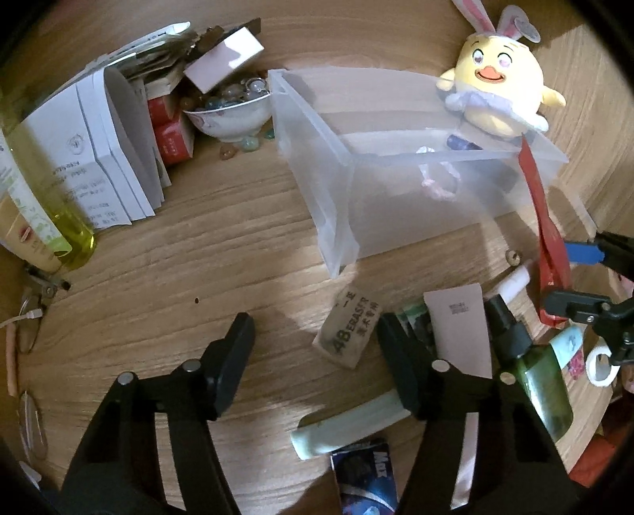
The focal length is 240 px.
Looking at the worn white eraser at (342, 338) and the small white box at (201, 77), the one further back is the small white box.
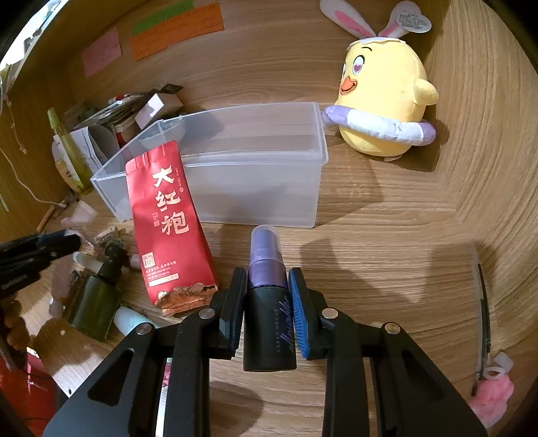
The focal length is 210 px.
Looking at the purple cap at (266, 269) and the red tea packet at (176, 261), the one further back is the red tea packet.
